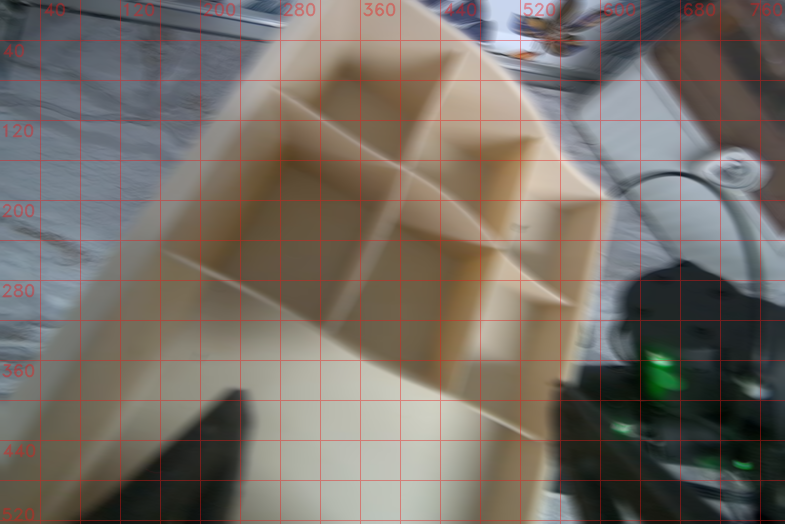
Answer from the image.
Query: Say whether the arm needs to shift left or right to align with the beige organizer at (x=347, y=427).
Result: Left.
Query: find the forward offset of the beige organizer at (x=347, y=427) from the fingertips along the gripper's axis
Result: Roughly 0.9 inches.
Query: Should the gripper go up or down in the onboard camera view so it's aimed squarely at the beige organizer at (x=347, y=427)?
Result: Down.
